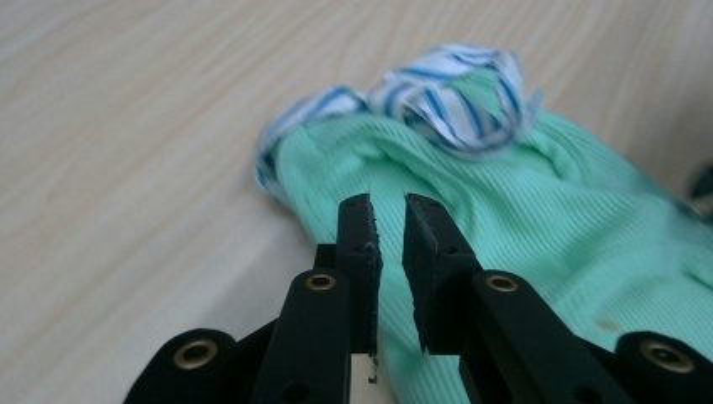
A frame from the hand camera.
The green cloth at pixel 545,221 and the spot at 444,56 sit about 4 inches from each other.
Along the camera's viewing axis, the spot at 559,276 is 6 inches out.
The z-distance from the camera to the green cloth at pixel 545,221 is 6 inches.
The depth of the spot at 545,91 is 8 inches.
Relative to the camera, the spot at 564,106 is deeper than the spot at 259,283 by 2 inches.
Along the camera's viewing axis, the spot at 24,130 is 7 inches out.
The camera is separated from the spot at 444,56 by 8 inches.
